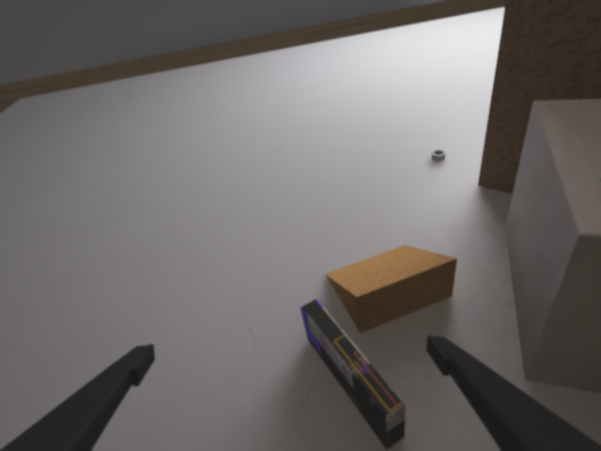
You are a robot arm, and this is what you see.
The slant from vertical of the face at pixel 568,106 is 90 degrees.
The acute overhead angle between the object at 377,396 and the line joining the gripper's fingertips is 63 degrees.
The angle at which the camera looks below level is 37 degrees.
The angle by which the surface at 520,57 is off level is 90 degrees.
